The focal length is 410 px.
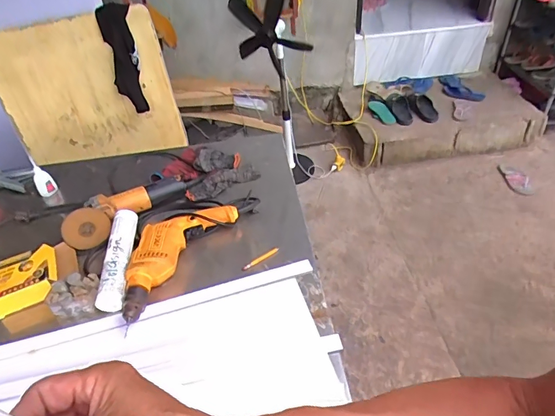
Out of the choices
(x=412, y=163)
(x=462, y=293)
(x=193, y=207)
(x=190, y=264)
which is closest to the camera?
(x=190, y=264)

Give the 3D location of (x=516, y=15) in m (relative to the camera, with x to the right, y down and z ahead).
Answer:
(1.176, -0.951, 2.032)

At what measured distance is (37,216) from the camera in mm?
957

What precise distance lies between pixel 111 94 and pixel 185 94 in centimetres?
63.2

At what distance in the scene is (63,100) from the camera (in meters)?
1.53

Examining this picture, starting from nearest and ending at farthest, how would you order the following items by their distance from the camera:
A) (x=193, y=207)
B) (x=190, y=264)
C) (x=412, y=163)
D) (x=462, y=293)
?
(x=190, y=264) < (x=193, y=207) < (x=462, y=293) < (x=412, y=163)

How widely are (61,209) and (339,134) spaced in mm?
1725

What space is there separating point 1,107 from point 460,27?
231.4 centimetres

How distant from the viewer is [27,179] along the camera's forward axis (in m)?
1.04

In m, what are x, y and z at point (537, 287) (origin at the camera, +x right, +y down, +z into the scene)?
(0.985, 0.300, 1.561)

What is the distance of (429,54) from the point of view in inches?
96.20

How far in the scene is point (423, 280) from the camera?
172.7cm

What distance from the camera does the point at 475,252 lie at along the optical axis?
1.75 metres

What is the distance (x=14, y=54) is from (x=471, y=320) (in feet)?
6.12

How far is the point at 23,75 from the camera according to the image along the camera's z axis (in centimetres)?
145.7

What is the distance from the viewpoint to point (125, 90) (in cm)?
158.5

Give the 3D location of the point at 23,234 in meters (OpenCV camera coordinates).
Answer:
(-0.586, 0.062, 0.952)

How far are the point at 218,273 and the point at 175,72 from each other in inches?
63.68

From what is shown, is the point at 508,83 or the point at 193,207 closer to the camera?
the point at 193,207

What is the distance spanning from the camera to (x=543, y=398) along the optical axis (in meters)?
0.29

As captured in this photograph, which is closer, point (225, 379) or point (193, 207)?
point (225, 379)

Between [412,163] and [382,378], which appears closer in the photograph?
[382,378]

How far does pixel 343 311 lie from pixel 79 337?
1.16 m
